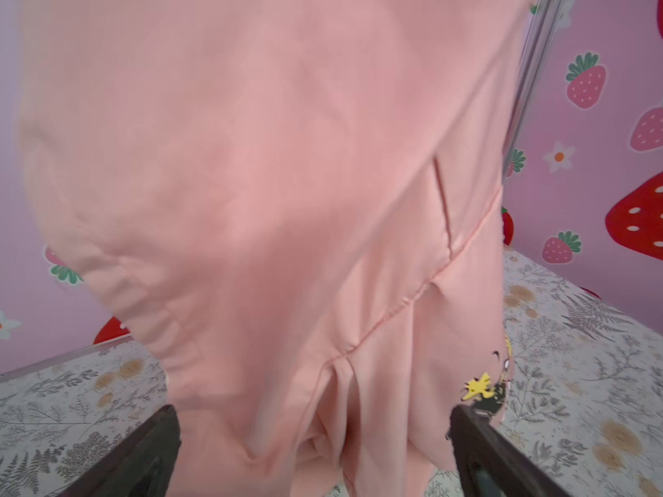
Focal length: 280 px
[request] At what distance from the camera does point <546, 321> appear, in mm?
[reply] Point <546, 321> sits about 535 millimeters away.
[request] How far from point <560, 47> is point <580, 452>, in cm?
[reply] That's roughly 67.7 centimeters.
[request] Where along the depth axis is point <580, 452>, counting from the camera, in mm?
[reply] Roughly 364 millimeters.
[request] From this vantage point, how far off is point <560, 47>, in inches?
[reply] It's about 23.6 inches away.
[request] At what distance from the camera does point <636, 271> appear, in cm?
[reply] Close to 57.0 centimeters.
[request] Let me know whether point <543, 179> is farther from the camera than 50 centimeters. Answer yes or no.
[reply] Yes
